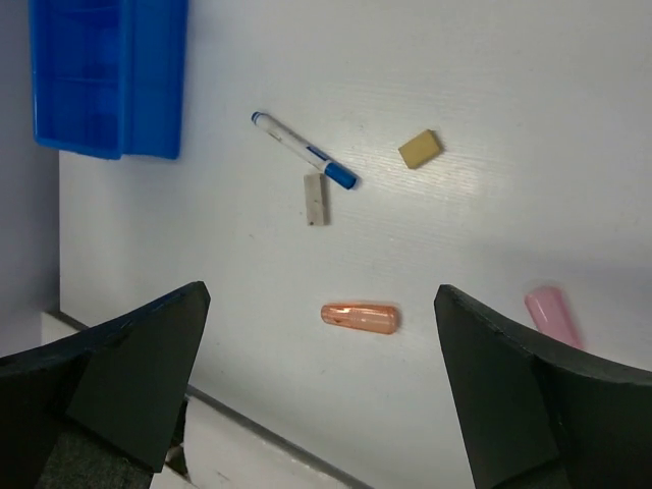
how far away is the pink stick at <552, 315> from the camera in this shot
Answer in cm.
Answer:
It's roughly 32.1cm from the lens.
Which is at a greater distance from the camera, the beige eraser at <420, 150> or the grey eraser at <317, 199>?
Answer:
The grey eraser is farther.
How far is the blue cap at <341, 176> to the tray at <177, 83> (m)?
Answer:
Around 0.265m, point to point.
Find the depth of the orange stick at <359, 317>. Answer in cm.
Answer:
It's roughly 40.6cm from the lens.
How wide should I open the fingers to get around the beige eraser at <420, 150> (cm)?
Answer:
About 3.5cm across.
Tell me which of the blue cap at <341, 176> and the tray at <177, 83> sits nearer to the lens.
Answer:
Should be the blue cap.
